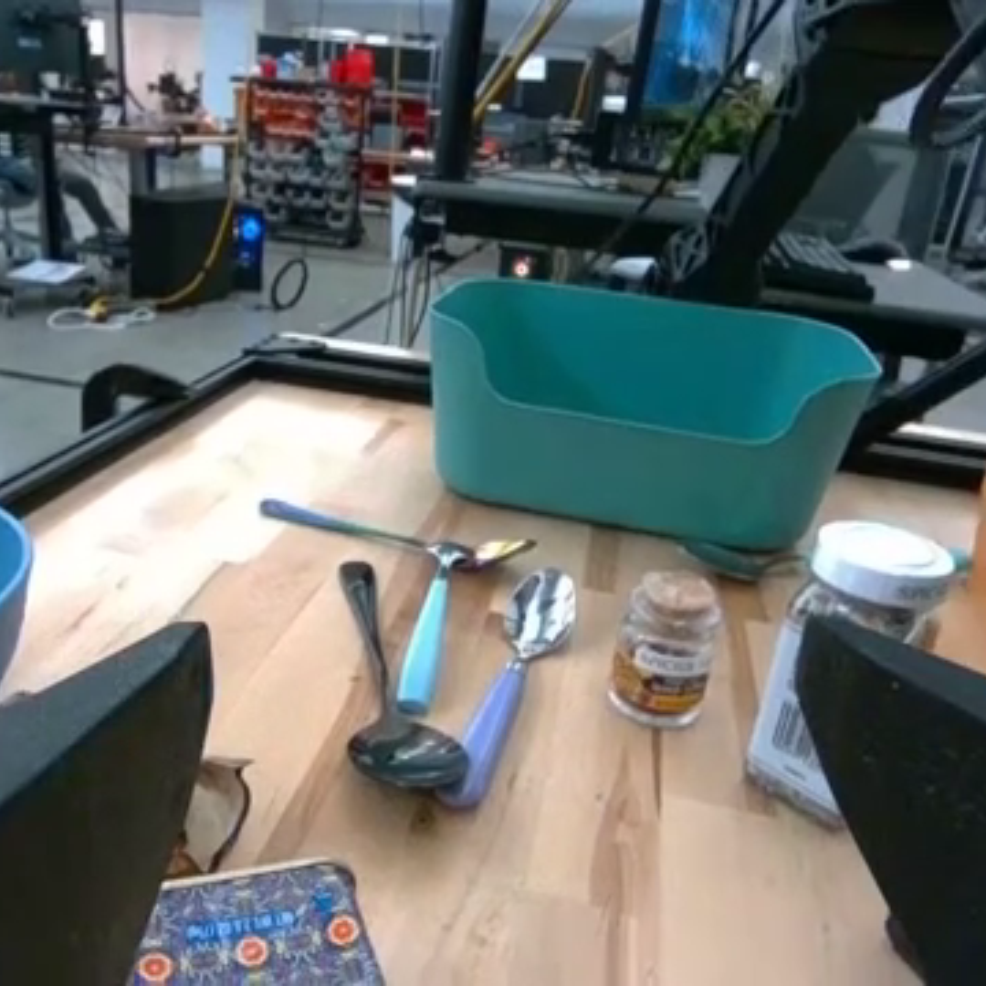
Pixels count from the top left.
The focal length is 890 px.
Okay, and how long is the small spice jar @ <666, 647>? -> The longest measurement of the small spice jar @ <666, 647> is around 6.5 cm.
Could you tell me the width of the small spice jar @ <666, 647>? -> The small spice jar @ <666, 647> is roughly 4.0 cm across.
